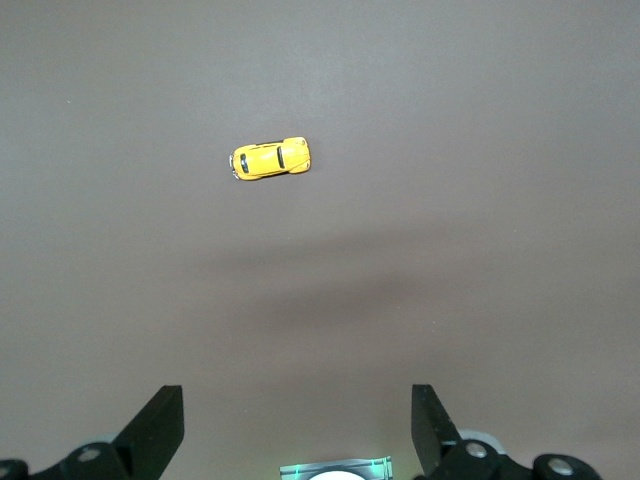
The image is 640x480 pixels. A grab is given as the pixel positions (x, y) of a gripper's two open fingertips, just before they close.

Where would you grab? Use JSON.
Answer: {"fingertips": [[265, 135], [275, 181]]}

